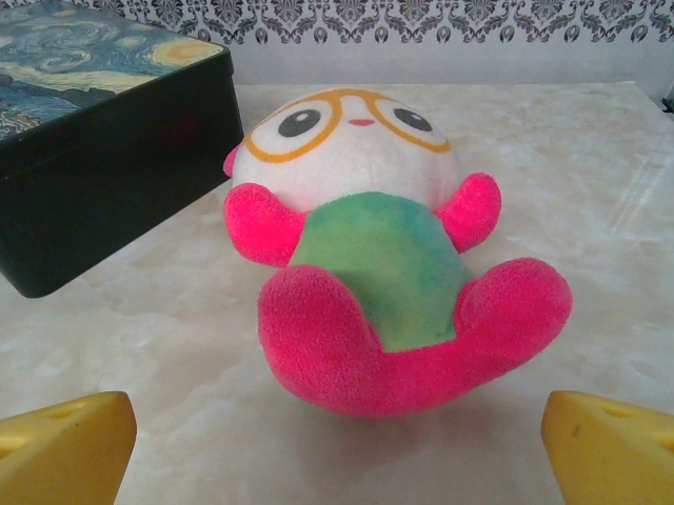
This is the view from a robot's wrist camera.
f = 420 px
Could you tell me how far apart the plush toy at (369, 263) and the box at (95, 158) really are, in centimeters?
roughly 16.6 cm
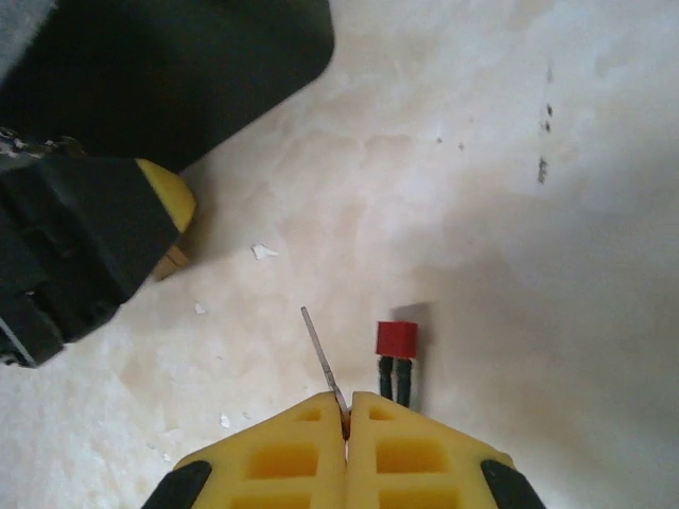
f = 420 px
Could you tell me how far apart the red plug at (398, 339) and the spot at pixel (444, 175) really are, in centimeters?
roughly 5.2 cm
